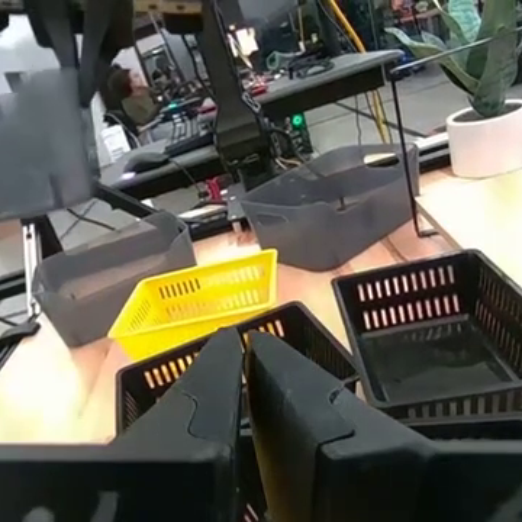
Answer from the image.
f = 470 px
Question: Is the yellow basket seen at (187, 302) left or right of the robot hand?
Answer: left

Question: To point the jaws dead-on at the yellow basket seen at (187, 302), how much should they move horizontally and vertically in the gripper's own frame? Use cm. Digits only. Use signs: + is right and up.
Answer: -2.9, -16.1

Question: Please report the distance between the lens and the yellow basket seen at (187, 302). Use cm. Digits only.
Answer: 50.5

